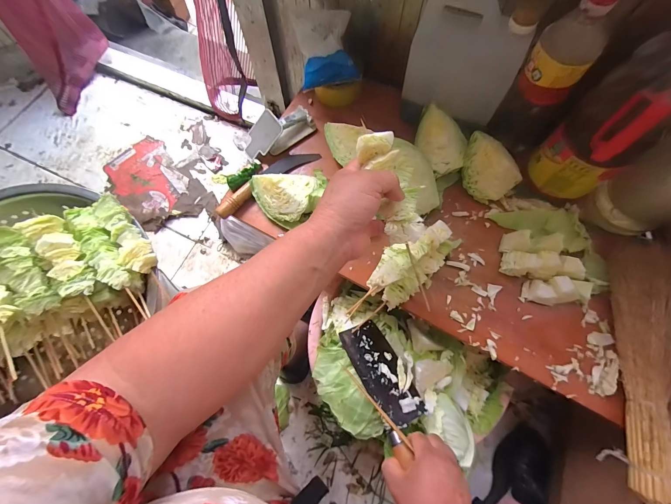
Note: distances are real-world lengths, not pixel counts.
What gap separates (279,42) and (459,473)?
0.857 m

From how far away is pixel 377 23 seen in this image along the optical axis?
21.43 inches

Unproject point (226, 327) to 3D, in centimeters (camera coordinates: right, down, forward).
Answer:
(-8.5, 5.8, 23.6)

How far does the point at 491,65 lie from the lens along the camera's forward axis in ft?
1.501

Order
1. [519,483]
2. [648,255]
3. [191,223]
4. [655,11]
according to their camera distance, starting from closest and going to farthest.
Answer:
[655,11], [648,255], [519,483], [191,223]

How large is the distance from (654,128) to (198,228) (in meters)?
0.935

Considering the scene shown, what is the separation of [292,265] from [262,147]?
1.339ft

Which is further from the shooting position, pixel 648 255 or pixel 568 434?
pixel 568 434

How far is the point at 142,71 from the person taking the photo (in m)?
1.059

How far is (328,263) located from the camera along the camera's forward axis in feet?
0.920

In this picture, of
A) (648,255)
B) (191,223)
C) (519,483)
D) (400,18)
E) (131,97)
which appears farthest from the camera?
(131,97)

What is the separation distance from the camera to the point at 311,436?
0.688 m

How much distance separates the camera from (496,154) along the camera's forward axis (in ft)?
1.647

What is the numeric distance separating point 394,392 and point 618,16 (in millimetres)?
609

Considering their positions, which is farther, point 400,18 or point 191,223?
point 191,223

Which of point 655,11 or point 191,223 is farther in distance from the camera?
point 191,223

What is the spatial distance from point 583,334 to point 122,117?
1.360 metres

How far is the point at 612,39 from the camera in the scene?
1.376ft

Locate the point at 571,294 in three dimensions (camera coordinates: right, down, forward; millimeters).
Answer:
(367, 65, 473)

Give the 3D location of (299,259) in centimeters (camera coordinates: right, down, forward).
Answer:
(-3.1, 0.7, 26.5)

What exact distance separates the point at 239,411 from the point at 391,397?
0.265 m

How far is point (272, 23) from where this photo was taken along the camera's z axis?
2.107 feet

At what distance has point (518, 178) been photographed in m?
0.531
